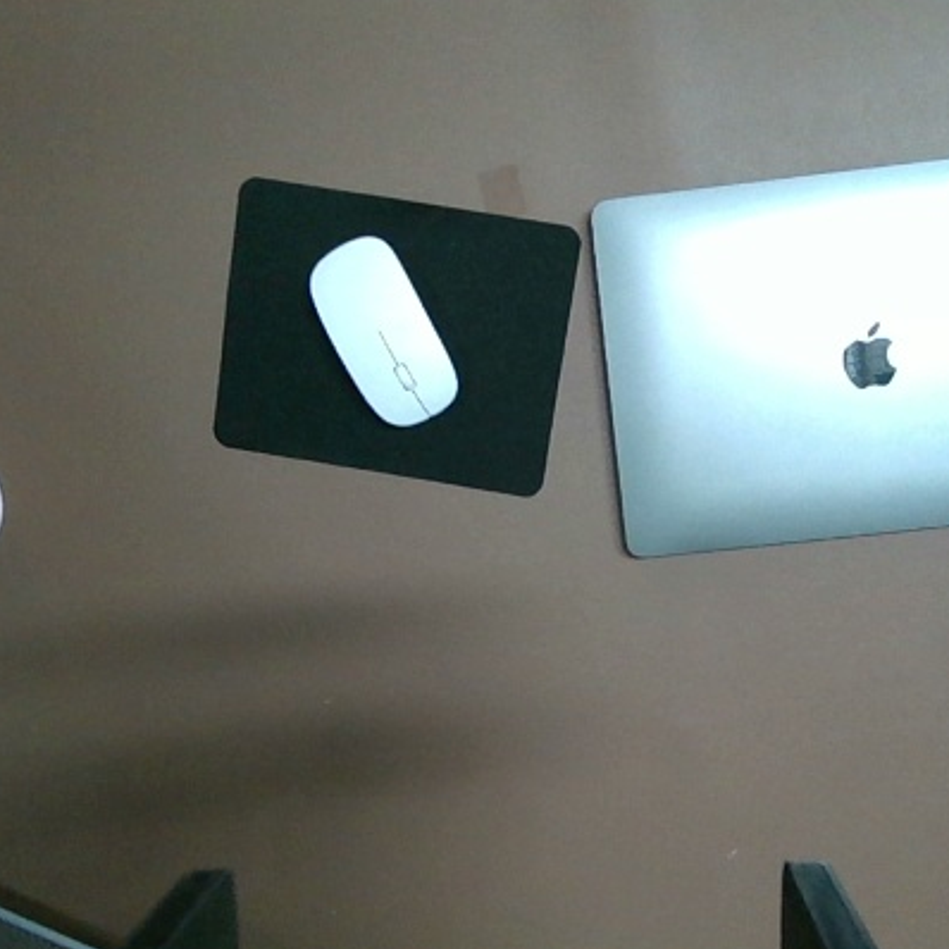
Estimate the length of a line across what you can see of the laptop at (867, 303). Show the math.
Physical size ≈ 20.9 cm
Endpoints: (854, 172), (892, 530)
Apparent size = √((892 - 854)² + (530 - 172)²) = 360 px
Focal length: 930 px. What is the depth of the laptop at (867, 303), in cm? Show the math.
Depth = focal length × physical size / apparent size = 930 × 20.9 / 360 = 54.0 cm
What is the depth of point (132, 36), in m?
0.535
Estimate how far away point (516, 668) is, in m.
0.582
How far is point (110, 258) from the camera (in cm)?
55.4
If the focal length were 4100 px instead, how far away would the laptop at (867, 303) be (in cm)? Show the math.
Depth = focal length × physical size / apparent size = 4100 × 20.9 / 360 = 238.0 cm
